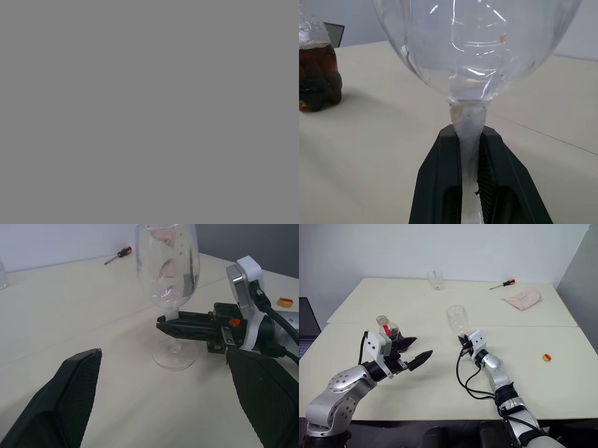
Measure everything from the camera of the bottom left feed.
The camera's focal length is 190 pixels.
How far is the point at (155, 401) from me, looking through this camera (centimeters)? 23.2 cm.
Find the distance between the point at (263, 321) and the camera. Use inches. 8.2 in.
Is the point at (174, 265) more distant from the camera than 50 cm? No.
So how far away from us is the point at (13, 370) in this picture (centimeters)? 26.7 cm.
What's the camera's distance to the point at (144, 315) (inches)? 15.2 in.
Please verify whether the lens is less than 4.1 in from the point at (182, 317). No.
